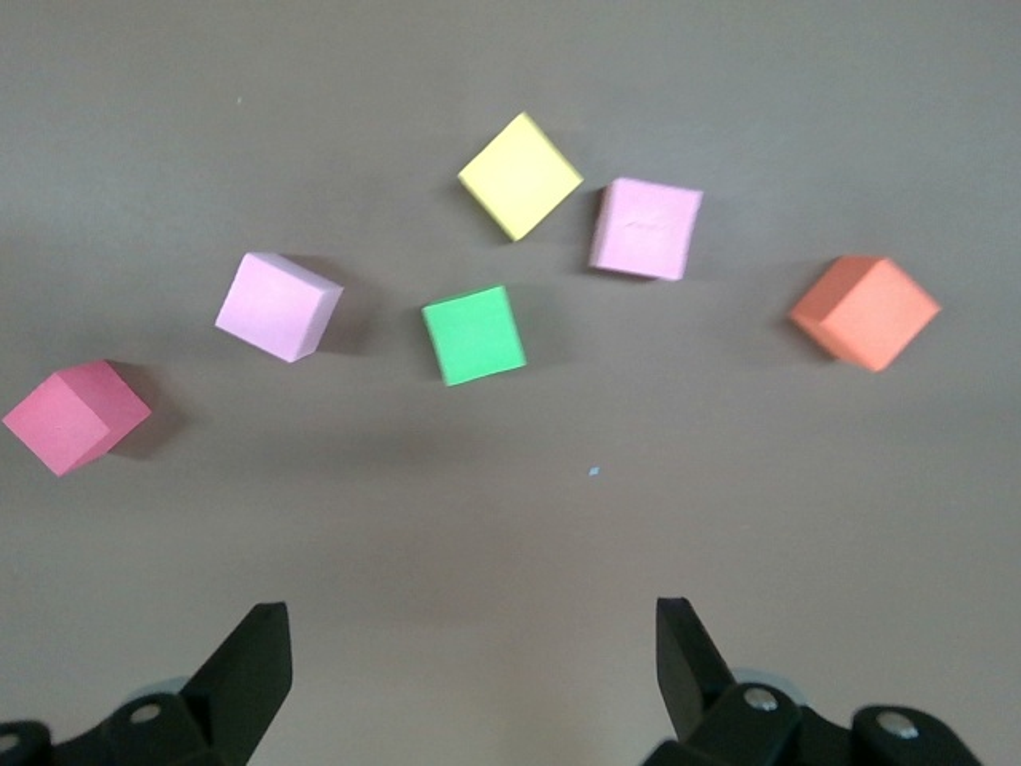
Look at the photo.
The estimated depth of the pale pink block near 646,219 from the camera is 43 cm.
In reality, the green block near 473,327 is 6 cm wide.
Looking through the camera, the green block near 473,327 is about 45 cm away.
